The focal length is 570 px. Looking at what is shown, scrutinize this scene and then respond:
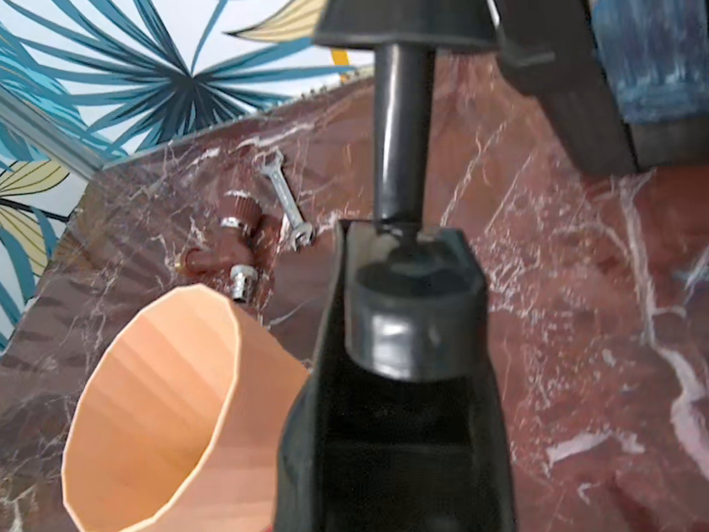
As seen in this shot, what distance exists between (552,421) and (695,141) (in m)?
0.17

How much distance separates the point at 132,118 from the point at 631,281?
714mm

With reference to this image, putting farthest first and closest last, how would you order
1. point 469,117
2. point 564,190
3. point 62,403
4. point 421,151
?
1. point 62,403
2. point 469,117
3. point 564,190
4. point 421,151

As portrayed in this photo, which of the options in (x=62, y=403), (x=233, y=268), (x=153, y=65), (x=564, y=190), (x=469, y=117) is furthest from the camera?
(x=153, y=65)

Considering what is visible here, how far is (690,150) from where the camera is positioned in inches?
12.40

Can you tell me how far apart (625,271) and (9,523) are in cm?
60.7

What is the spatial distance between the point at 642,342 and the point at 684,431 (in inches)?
1.96

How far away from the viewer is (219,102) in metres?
0.74

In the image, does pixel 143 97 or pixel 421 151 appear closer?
pixel 421 151

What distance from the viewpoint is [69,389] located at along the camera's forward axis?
24.91 inches

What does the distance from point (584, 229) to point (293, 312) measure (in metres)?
0.24

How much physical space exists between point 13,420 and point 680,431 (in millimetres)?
685

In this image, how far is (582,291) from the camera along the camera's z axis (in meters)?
0.34

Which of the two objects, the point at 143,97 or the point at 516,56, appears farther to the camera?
the point at 143,97

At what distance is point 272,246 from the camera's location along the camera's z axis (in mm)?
542

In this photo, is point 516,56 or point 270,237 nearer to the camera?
point 516,56

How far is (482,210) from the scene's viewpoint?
16.28 inches

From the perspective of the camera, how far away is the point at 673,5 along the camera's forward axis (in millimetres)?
236

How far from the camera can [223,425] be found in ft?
0.91

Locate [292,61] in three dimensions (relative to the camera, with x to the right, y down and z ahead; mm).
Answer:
(-66, -211, 650)

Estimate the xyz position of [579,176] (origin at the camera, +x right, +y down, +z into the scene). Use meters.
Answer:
(0.154, -0.056, 0.379)

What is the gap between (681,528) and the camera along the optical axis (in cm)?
24.9

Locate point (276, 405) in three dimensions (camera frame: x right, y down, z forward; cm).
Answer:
(-4.1, 7.0, 30.7)
